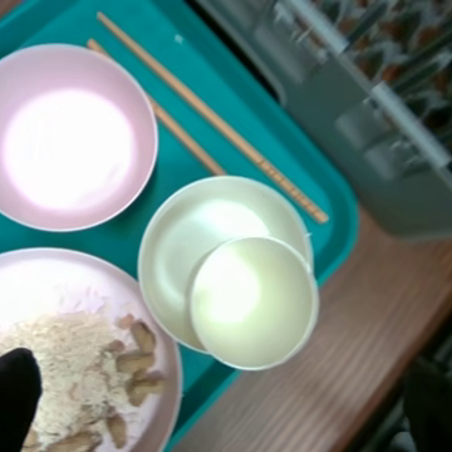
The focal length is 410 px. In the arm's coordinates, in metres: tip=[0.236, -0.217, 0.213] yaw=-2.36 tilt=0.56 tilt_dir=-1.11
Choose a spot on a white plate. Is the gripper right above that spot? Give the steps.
White plate: at (30, 283)
Going straight down, the gripper lands at: (167, 294)
Offset right in the image ≈ -0.094 m
Offset up in the image ≈ 0.006 m
Image right, in the arm's axes = (cos(yaw), sin(yaw)) = (cos(-2.36), sin(-2.36)) = (-0.710, -0.704)
Image up, in the arm's axes = (-sin(yaw), cos(yaw)) = (0.704, -0.710)
Move = offset right × image right + offset up × image up = -0.094 × (-0.710, -0.704) + 0.006 × (0.704, -0.710) = (0.071, 0.062) m
Goal = tip + move = (0.236, -0.217) + (0.071, 0.062) = (0.307, -0.155) m
Distance to move = √(0.071² + 0.062²) = 0.094 m
Lined up (within 0.02 m)? 0.094 ≥ 0.02, so no
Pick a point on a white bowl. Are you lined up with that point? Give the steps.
White bowl: at (254, 286)
Going straight down, the gripper lands at: (167, 294)
Offset right in the image ≈ 0.067 m
Offset up in the image ≈ 0.004 m
Image right, in the arm's axes = (cos(yaw), sin(yaw)) = (cos(-2.36), sin(-2.36)) = (-0.710, -0.704)
Image up, in the arm's axes = (-sin(yaw), cos(yaw)) = (0.704, -0.710)
Move = offset right × image right + offset up × image up = 0.067 × (-0.710, -0.704) + 0.004 × (0.704, -0.710) = (-0.045, -0.050) m
Goal = tip + move = (0.236, -0.217) + (-0.045, -0.050) = (0.191, -0.267) m
Distance to move = √((-0.045)² + (-0.050)²) = 0.067 m
Lined up (within 0.02 m)? 0.067 ≥ 0.02, so no
